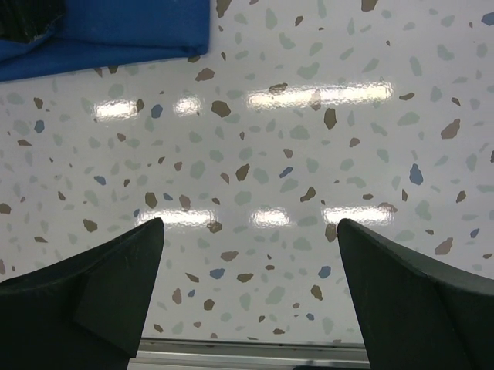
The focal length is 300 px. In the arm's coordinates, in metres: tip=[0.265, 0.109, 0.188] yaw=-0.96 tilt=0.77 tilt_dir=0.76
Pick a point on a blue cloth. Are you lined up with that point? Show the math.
Blue cloth: at (100, 32)
Going straight down, the gripper lands at: (276, 187)
Gap right in the picture ≈ -0.172 m
Gap up in the picture ≈ 0.156 m
Picture right, in the arm's axes = (cos(yaw), sin(yaw)) = (cos(-0.96), sin(-0.96)) = (0.574, -0.819)
Picture up, in the arm's axes = (-sin(yaw), cos(yaw)) = (0.819, 0.574)
Move = gap right * picture right + gap up * picture up = -0.172 * (0.574, -0.819) + 0.156 * (0.819, 0.574) = (0.029, 0.230) m
New position = tip + move = (0.265, 0.109) + (0.029, 0.230) = (0.294, 0.339) m
Length of the move = sqrt(0.029^2 + 0.230^2) = 0.232 m
Lined up (within 0.02 m)? 0.232 >= 0.02, so no
